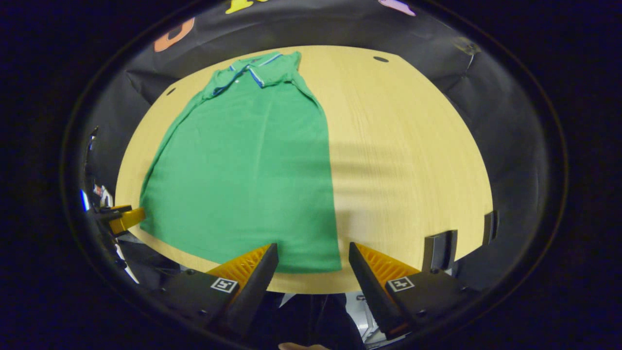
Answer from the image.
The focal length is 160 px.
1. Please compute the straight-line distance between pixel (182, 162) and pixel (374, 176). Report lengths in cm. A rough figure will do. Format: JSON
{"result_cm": 30}
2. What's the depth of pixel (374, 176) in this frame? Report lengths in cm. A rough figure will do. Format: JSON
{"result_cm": 18}
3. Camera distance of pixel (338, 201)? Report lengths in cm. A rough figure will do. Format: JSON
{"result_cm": 18}
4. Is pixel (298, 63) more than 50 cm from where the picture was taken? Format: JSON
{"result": false}
